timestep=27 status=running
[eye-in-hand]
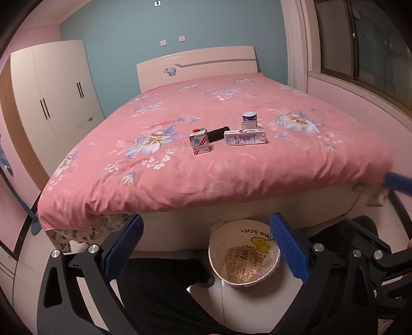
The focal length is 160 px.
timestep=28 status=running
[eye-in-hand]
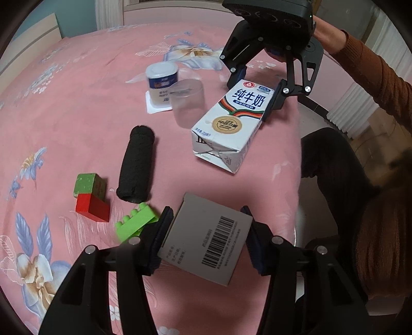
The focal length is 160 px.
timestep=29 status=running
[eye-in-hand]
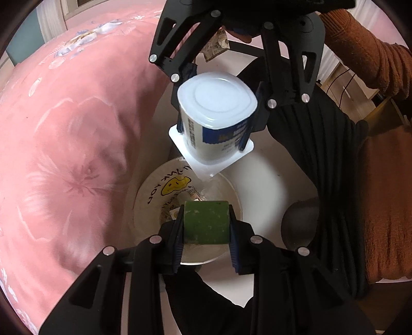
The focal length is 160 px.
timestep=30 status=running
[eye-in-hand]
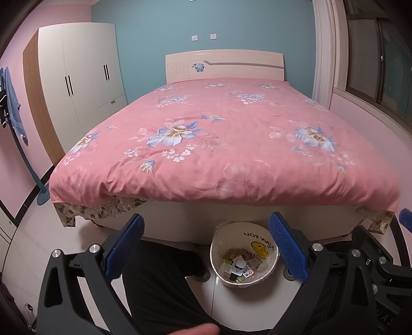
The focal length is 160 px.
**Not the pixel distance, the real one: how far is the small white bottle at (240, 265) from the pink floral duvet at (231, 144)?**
approx. 20.0 inches

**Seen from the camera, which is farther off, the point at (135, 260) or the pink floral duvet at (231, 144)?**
the pink floral duvet at (231, 144)

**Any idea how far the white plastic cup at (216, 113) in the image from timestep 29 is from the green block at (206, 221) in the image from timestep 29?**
approx. 2.5 inches

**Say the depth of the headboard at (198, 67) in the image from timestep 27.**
approx. 75.2 inches

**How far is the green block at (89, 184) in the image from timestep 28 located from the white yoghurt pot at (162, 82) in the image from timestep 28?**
approx. 6.1 inches

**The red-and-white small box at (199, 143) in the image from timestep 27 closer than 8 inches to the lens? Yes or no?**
no

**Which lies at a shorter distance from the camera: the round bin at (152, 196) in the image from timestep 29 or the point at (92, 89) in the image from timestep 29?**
the point at (92, 89) in the image from timestep 29

